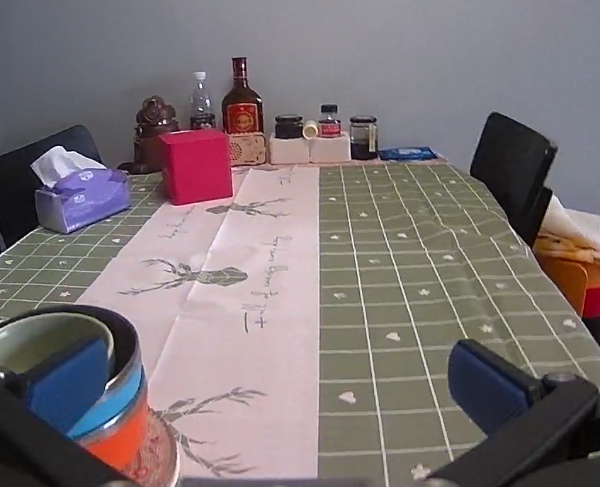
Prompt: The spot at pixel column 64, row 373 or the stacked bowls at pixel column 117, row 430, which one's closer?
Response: The spot at pixel column 64, row 373.

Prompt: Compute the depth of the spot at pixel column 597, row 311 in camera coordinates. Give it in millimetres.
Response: Approximately 1080 mm.

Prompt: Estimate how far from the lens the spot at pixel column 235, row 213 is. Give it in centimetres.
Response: Approximately 91.9 cm.

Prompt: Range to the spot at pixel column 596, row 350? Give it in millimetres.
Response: Approximately 477 mm.

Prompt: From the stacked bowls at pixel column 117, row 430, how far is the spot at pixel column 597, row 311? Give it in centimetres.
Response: Approximately 112.2 cm.

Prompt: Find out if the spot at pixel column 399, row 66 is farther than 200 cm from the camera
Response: No.

